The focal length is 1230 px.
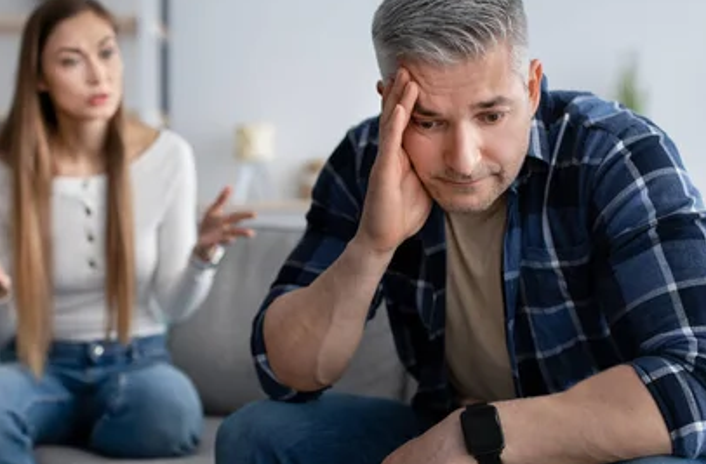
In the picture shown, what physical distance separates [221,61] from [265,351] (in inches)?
147

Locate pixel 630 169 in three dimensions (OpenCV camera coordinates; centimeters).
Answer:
(31, -7, 140)

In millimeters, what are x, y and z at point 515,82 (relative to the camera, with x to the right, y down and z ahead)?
(175, -162, 1339)

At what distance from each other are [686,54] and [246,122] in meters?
1.82

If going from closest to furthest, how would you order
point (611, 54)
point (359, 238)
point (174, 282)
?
point (359, 238)
point (174, 282)
point (611, 54)

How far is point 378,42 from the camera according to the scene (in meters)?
1.38

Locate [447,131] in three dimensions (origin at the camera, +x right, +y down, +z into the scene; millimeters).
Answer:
(103, -110, 1345)

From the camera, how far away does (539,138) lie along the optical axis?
1.47 meters

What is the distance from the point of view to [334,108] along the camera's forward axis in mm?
5118

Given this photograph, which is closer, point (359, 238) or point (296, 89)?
point (359, 238)

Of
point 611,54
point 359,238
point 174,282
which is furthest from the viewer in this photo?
point 611,54

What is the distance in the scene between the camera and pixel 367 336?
7.29ft

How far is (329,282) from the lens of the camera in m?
1.46

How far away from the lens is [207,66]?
5.14 meters

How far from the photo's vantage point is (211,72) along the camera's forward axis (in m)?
5.13

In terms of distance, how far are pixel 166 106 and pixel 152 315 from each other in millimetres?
2937

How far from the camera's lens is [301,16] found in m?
5.12

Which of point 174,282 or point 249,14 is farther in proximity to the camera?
point 249,14

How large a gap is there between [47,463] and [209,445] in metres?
0.28

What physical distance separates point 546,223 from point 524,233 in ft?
0.10

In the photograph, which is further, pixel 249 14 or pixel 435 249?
pixel 249 14

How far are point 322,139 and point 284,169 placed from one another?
7.9 inches

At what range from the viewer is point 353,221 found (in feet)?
5.25
